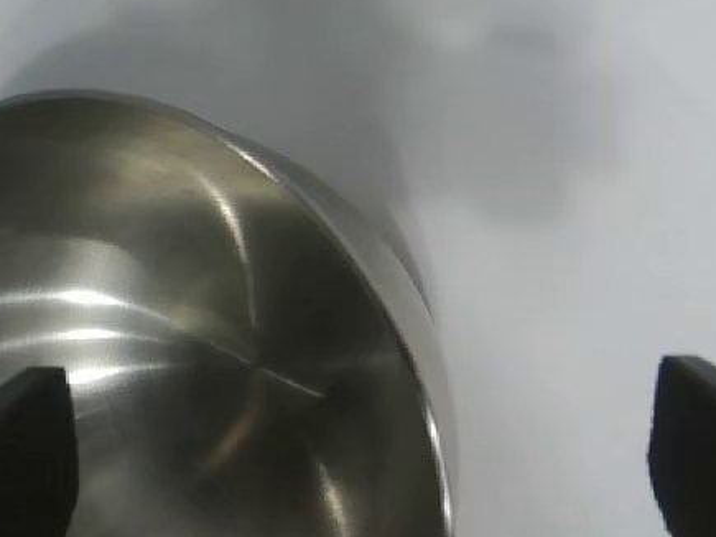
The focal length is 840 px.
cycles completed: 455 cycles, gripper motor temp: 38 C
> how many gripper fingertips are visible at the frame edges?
two
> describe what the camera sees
A shiny, empty-looking metal bowl on a white surface, partly cut off at the left, with dark gripper tips at the lower left and right edges.
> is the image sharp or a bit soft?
a bit soft and blurry
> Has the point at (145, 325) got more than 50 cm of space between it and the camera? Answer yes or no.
no
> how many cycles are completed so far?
455 cycles
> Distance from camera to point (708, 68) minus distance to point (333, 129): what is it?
-4.2 cm
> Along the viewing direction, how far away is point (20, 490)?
10.5 cm
